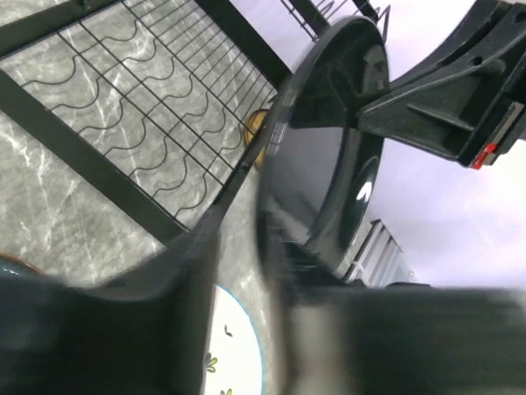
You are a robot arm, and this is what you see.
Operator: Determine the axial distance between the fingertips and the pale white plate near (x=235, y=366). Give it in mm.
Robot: 14 mm
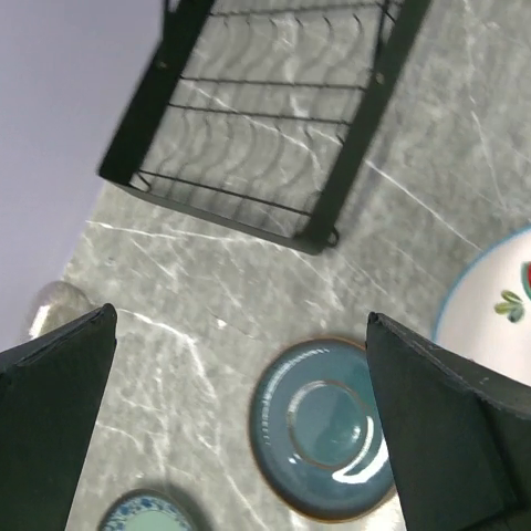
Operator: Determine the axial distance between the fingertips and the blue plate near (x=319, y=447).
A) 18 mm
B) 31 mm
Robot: B
